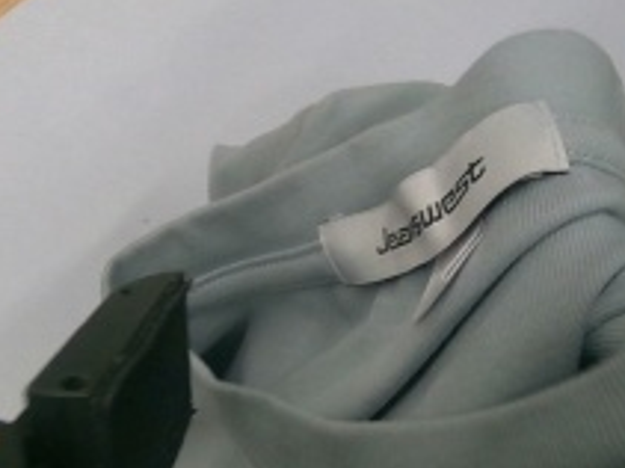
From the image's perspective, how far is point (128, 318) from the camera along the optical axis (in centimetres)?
8.4

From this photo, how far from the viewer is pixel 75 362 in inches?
2.90

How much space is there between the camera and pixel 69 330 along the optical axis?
262mm

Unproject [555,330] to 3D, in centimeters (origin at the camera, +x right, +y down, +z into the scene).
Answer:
(3.2, 1.3, 8.5)

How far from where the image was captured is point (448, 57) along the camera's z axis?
313 millimetres

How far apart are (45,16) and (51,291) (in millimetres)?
154

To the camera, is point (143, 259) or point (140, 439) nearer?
point (140, 439)

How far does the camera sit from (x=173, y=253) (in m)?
0.171

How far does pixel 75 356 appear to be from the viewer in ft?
0.247

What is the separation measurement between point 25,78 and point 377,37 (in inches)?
6.85

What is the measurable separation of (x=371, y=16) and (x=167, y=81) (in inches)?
4.16

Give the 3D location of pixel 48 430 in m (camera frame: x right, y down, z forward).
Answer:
(-0.028, 0.021, 0.068)

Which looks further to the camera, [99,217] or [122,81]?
[122,81]

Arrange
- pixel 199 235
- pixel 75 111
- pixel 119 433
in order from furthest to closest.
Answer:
pixel 75 111, pixel 199 235, pixel 119 433

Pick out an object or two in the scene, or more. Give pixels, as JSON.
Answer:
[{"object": "white label", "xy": [445, 194]}, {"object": "ribbed collar", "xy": [457, 425]}]

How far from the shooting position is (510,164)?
96 millimetres

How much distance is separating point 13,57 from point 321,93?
156 millimetres

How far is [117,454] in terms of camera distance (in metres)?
0.069
